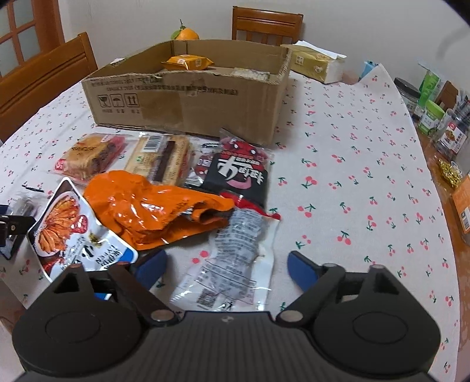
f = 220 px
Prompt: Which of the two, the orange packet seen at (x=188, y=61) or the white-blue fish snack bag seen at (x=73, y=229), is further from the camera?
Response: It's the orange packet.

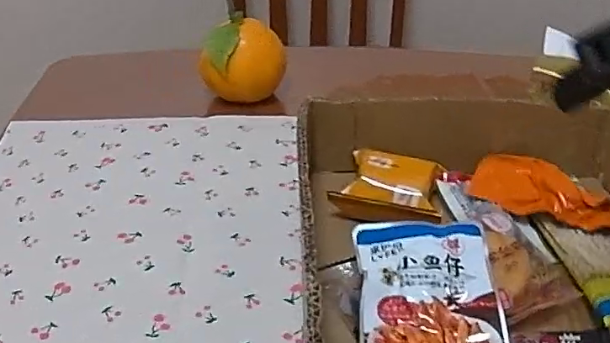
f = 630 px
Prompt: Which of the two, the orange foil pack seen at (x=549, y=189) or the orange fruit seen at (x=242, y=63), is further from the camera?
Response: It's the orange fruit.

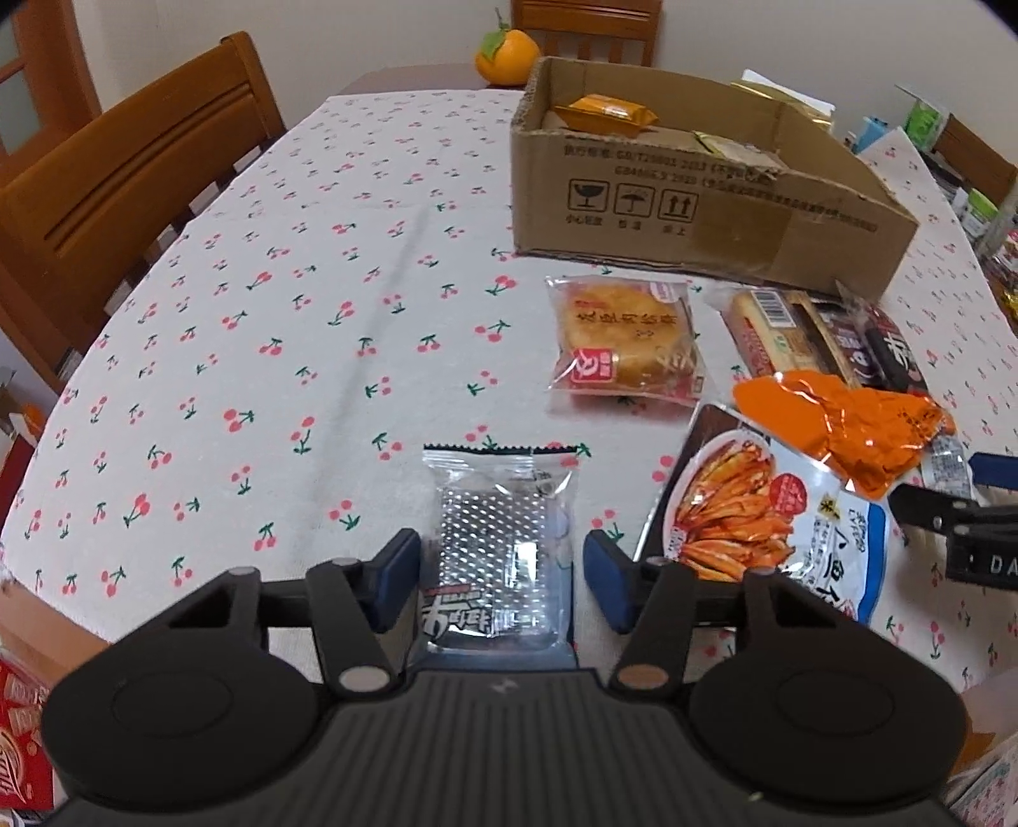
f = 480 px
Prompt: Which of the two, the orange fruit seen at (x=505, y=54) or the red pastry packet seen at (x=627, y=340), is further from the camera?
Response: It's the orange fruit.

